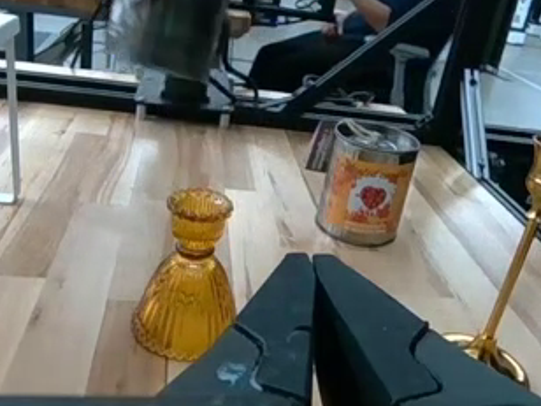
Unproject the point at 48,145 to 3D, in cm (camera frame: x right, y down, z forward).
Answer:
(-24.0, -6.3, 60.7)

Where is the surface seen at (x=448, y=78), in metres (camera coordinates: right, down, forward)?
(0.244, -0.171, 0.780)

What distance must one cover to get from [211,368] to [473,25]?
78.5 cm

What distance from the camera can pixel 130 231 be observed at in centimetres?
47.5

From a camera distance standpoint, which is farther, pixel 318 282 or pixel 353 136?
pixel 353 136

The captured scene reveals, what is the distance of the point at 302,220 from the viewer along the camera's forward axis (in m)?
0.543

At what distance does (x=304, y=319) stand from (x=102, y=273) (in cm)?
36.1

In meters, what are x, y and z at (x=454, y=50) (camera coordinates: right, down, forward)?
(0.248, -0.207, 0.770)

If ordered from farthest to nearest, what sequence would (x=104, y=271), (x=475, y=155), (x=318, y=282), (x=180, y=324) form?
(x=475, y=155)
(x=104, y=271)
(x=180, y=324)
(x=318, y=282)

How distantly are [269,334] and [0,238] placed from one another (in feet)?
1.363

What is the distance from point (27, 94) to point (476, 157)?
58.2cm

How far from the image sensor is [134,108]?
0.754 m

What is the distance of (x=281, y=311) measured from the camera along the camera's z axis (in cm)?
8.0

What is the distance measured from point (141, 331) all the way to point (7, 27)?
0.237 metres

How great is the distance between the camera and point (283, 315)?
79 mm

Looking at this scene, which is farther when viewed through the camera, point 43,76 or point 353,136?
point 43,76

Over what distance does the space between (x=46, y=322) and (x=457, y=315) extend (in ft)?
0.974

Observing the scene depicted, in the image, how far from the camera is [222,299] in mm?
358

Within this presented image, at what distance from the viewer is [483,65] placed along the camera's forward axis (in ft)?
2.538

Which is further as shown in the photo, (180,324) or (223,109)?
(223,109)

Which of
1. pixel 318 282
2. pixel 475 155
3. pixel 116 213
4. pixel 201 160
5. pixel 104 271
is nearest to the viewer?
pixel 318 282

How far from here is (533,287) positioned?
19.56 inches

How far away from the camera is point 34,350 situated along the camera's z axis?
335mm
